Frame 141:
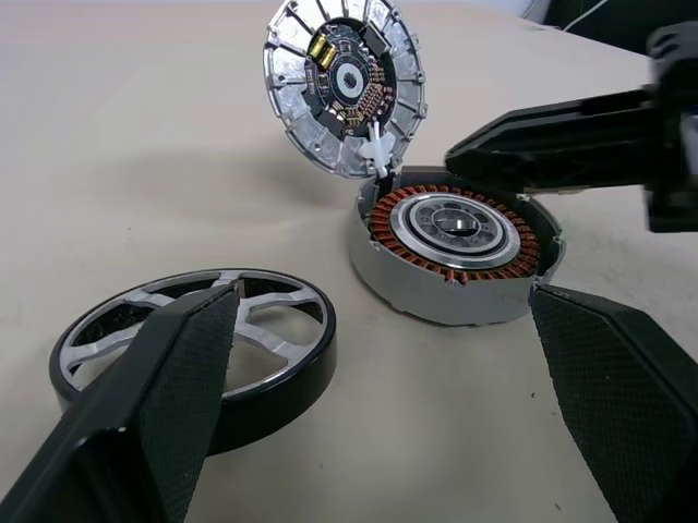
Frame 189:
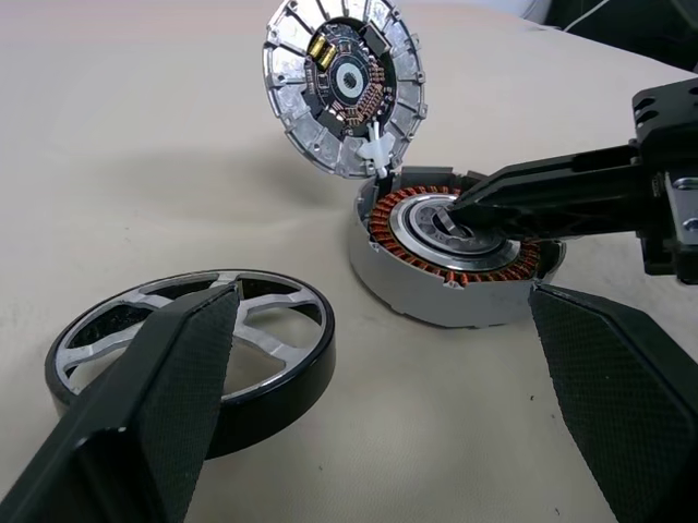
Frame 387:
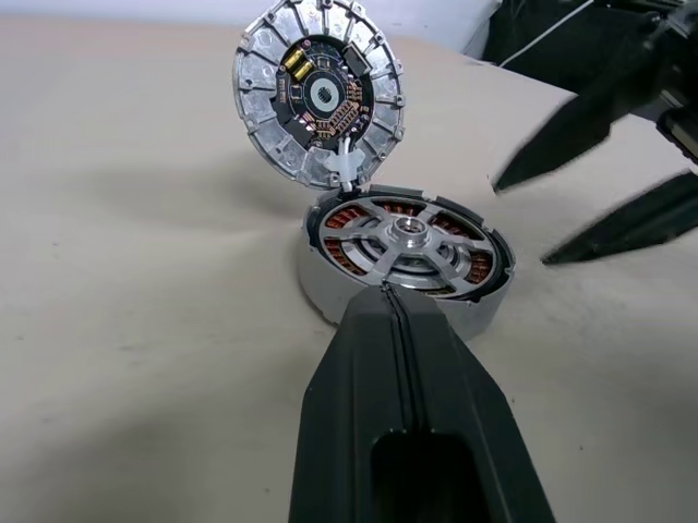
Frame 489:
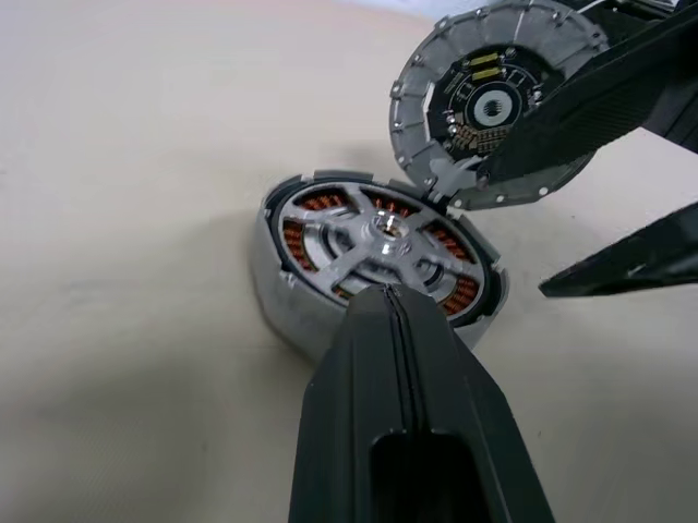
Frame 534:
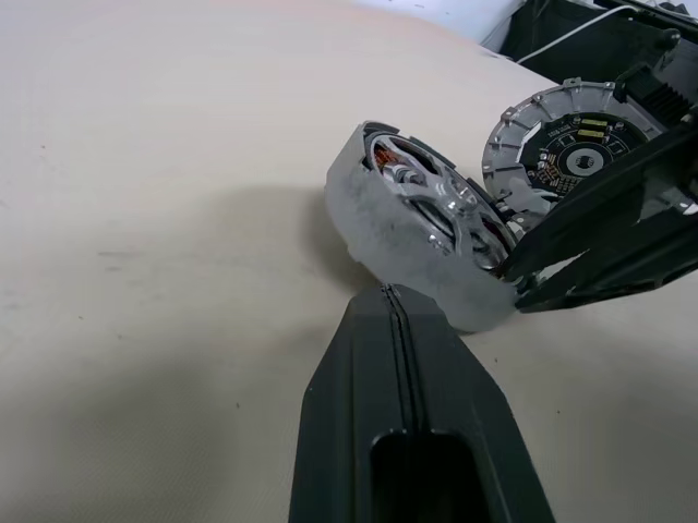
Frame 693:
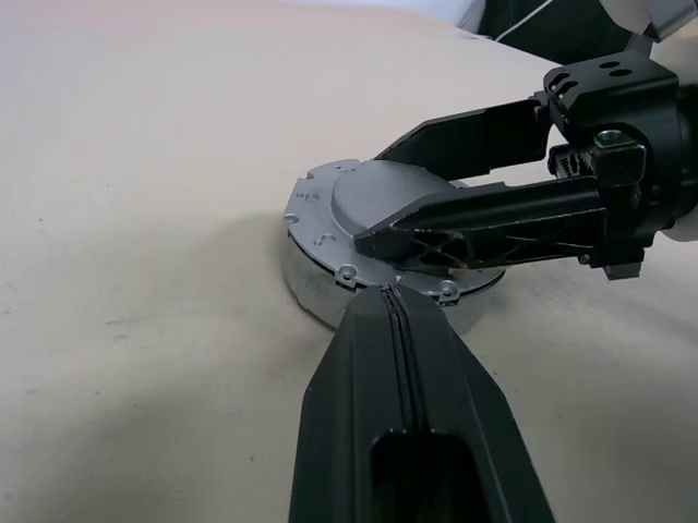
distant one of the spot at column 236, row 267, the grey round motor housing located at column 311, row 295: the spot at column 236, row 267
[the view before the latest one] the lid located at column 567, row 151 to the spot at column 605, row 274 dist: 85 mm
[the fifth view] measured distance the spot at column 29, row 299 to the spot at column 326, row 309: 90 mm
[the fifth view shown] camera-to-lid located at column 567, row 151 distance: 194 mm
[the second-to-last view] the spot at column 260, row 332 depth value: 135 mm
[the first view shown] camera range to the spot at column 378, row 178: 214 mm
